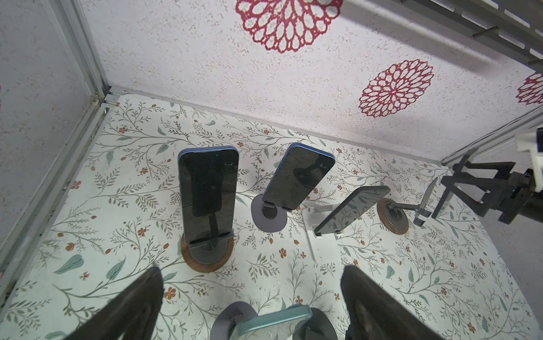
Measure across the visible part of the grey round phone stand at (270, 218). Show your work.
Actual span ≈ 8.3 cm
Edges: (251, 205), (283, 227)
Span in pixels = √((283 − 251)² + (227 − 205)²) = 39 px
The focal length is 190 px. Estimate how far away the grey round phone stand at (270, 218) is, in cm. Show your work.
Depth = focal length × actual span ÷ span in pixels = 190 × 8.3 ÷ 39 = 40.4 cm
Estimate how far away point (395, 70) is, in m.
0.468
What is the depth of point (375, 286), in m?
0.075
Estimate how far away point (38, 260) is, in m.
0.273
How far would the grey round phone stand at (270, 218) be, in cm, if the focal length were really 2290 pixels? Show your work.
Depth = focal length × actual span ÷ span in pixels = 2290 × 8.3 ÷ 39 = 487.4 cm
